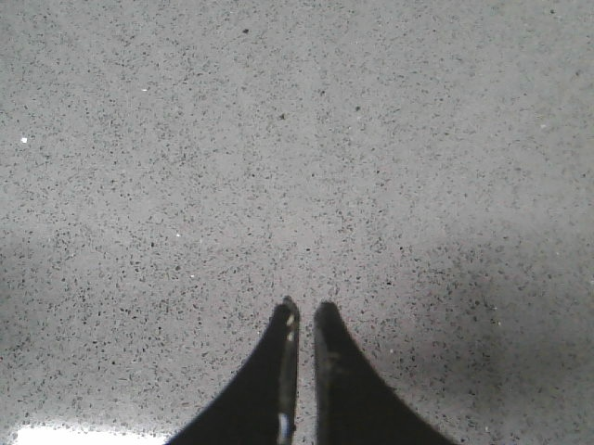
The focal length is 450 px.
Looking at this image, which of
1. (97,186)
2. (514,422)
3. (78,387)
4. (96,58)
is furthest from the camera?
(96,58)

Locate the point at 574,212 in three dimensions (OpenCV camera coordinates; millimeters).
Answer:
(189, 0, 317)

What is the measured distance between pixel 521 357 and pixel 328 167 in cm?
18.1

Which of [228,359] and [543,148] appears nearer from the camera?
[228,359]

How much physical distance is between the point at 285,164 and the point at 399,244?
0.105 m

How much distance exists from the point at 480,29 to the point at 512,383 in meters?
0.273

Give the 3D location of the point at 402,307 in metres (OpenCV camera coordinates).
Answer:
(0.068, 0.063, 0.305)

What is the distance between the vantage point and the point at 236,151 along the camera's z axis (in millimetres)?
355

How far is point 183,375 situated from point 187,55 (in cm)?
25.9

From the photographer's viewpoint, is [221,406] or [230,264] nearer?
[221,406]

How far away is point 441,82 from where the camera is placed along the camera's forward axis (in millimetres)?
362

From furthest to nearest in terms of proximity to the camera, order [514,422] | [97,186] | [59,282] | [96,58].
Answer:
1. [96,58]
2. [97,186]
3. [59,282]
4. [514,422]

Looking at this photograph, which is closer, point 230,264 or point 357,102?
point 230,264

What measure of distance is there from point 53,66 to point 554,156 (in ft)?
1.356

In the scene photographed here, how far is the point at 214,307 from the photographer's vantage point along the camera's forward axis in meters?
0.314

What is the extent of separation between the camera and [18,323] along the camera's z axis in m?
0.322

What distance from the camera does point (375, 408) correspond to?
0.229ft

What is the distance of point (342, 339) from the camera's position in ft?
0.303

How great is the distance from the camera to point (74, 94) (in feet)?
1.266

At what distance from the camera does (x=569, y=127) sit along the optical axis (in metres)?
0.340

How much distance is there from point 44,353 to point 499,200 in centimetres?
33.4

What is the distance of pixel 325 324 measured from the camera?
100 millimetres

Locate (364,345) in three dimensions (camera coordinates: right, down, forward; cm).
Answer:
(4.2, 8.7, 29.8)
